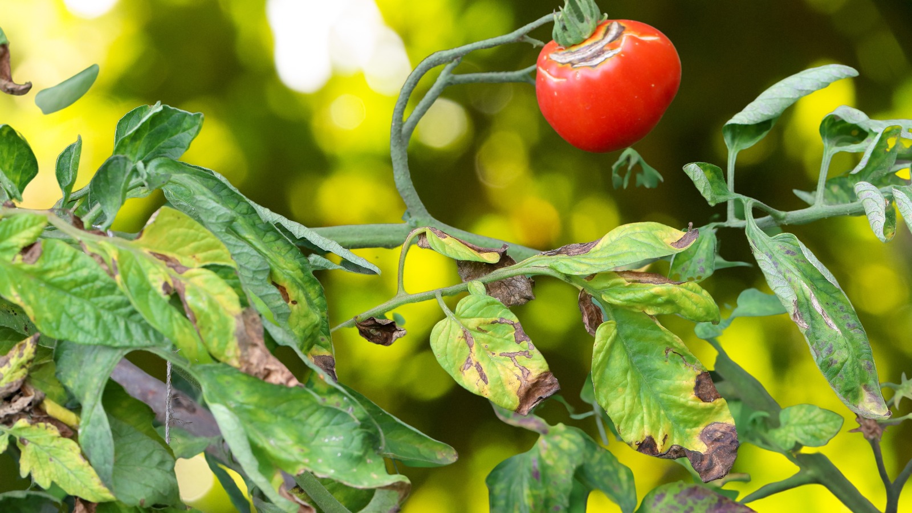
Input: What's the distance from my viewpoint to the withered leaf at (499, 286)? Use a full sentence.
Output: From where the picture was taken, the withered leaf at (499, 286) is about 12.2 inches away.
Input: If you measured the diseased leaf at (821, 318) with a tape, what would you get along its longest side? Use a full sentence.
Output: The longest visible dimension of the diseased leaf at (821, 318) is 3.4 inches.
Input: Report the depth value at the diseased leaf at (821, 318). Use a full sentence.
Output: The range from the camera to the diseased leaf at (821, 318) is 11.5 inches.
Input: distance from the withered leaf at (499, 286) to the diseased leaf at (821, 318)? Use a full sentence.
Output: A straight line from the withered leaf at (499, 286) to the diseased leaf at (821, 318) would be 4.6 inches long.
